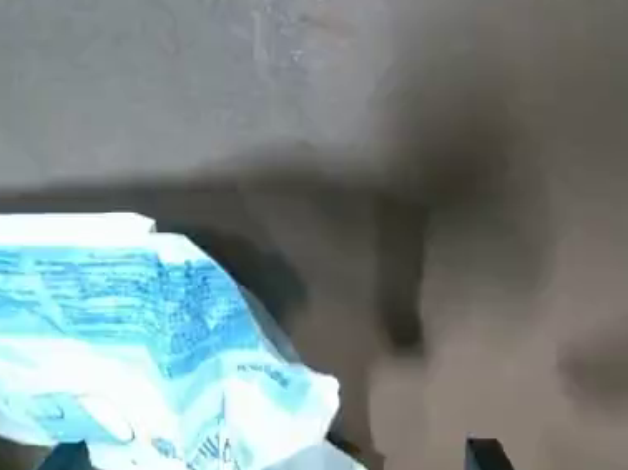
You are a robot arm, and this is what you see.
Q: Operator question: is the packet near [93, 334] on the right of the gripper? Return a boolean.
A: False
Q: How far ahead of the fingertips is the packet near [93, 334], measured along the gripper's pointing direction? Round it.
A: Looking down the gripper's axis, the fingertips are behind the packet near [93, 334] by 0.04 m.
